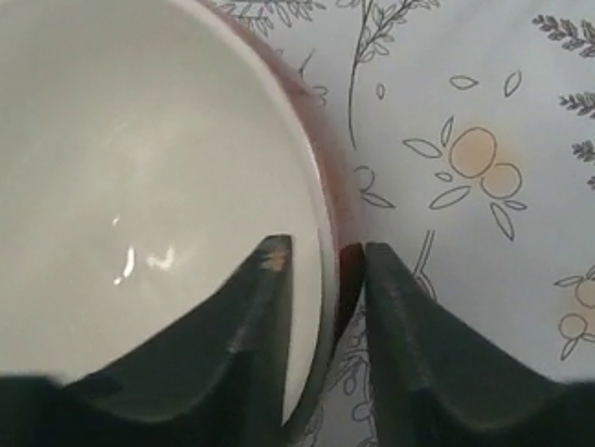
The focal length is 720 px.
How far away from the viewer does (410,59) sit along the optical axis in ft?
0.604

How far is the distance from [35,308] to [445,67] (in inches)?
4.67

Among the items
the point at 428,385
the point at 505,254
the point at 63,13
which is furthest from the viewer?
the point at 505,254

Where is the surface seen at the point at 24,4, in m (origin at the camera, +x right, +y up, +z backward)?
(-0.057, 0.046, -0.150)

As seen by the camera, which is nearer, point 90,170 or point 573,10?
point 573,10

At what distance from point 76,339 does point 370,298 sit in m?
0.097

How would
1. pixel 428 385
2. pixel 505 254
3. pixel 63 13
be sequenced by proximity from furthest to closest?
1. pixel 505 254
2. pixel 63 13
3. pixel 428 385

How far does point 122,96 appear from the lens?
178mm

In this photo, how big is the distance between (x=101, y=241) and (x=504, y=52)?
0.113 meters

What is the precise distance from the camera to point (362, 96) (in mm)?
190

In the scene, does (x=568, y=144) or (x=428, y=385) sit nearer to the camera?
(x=428, y=385)

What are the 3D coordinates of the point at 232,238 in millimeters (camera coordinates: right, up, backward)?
(-16, -3, -185)

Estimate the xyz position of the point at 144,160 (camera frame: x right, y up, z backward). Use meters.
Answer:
(-0.039, 0.016, -0.187)

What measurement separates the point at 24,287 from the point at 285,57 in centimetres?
9.1

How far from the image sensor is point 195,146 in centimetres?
18.3

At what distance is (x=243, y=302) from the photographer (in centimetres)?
10.7

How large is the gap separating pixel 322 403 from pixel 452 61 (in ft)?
0.317

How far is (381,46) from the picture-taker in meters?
0.187

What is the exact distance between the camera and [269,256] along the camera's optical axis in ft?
0.430

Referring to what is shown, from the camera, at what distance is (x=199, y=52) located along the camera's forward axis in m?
0.163

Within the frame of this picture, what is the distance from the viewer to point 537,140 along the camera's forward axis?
0.560 ft

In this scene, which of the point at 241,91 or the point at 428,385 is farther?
the point at 241,91

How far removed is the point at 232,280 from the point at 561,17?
0.351 ft
